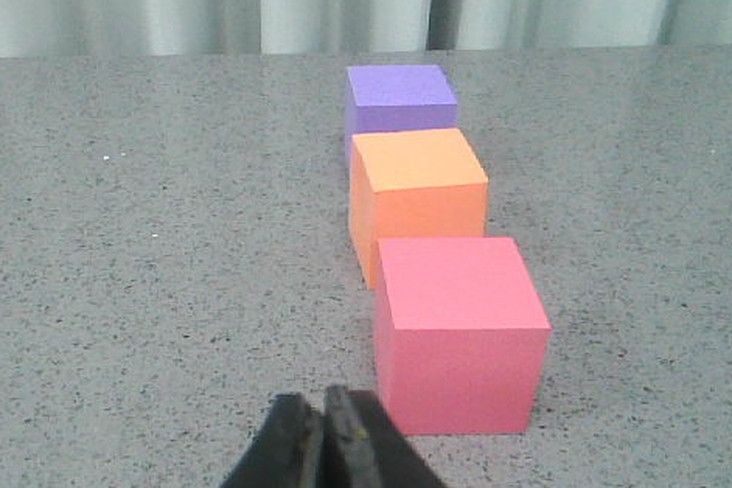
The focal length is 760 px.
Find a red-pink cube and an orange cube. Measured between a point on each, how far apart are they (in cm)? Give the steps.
Red-pink cube: at (463, 327), depth ≈ 28.8 cm
Orange cube: at (418, 181), depth ≈ 37.3 cm
Difference across the image ≈ 6.5 cm
Depth difference = 37.3 - 28.8 = 8.5 cm
Straight-line distance = √(difference across the image² + depth difference²) = √(6.5² + 8.5²) = 10.7 cm
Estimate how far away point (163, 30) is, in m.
0.654
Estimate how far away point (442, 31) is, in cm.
69.7
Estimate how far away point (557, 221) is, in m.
0.458
